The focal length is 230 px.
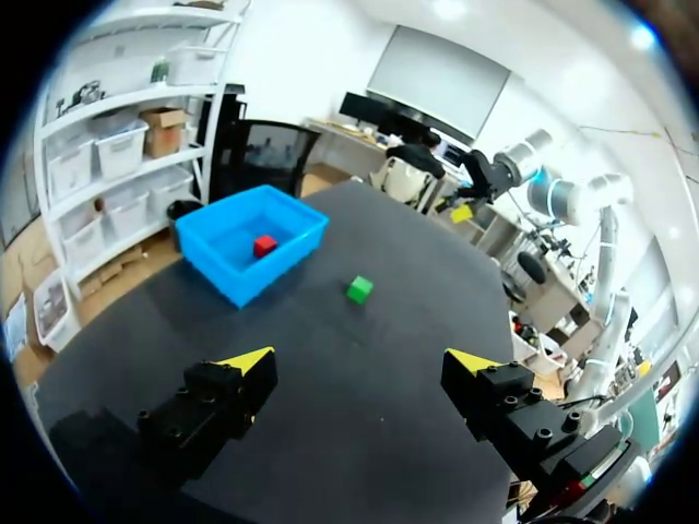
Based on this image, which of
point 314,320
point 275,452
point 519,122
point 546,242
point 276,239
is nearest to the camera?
point 275,452

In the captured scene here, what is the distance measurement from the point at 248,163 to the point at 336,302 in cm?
106.2

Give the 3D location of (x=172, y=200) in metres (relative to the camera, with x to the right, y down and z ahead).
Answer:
(-1.162, -0.415, 1.036)

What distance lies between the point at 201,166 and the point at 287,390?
1679mm

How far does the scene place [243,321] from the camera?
0.28 metres

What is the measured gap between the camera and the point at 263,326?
0.29 m

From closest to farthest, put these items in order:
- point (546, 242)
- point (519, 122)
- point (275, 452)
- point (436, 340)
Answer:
point (275, 452) < point (436, 340) < point (546, 242) < point (519, 122)

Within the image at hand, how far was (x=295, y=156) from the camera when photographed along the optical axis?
3.638 feet

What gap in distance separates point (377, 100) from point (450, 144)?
111.0cm

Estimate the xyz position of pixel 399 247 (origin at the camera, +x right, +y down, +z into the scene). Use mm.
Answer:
(106, -53, 604)

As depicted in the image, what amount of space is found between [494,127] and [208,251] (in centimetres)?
342.6

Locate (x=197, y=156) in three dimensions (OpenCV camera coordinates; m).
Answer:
(-0.990, -0.676, 1.030)

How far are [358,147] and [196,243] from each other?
3.14 meters

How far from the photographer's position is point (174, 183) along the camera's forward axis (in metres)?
1.01

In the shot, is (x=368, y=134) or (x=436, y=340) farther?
(x=368, y=134)

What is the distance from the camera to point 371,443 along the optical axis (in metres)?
0.22

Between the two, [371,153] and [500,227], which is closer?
[500,227]

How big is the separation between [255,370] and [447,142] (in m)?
3.14

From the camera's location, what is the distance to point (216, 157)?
1.20m

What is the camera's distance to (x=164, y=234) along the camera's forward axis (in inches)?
44.70

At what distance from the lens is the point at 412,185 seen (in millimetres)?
1969

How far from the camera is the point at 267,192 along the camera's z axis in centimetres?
44.2

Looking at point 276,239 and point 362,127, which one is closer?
point 276,239
